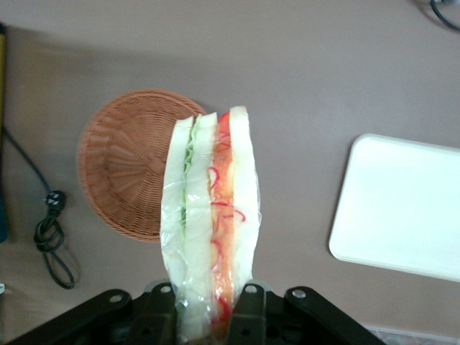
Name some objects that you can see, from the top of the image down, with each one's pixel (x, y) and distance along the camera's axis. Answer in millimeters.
brown wicker basket: [123, 152], 566 mm
white tray: [398, 208], 572 mm
black coiled cable: [49, 234], 604 mm

